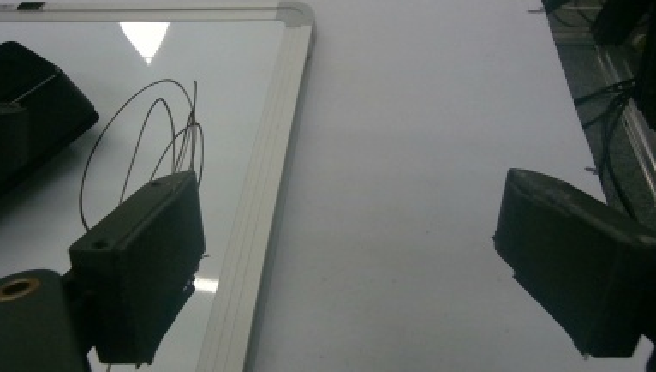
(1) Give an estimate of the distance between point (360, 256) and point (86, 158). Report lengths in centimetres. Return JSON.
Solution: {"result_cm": 14.8}
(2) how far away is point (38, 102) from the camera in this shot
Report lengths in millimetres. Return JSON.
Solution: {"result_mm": 152}
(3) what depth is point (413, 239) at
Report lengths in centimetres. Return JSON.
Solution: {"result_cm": 16.3}
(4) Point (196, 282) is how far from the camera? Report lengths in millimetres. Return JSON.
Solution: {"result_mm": 152}
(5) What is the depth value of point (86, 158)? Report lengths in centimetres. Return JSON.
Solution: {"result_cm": 19.0}
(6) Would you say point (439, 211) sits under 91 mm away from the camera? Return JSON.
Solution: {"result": false}
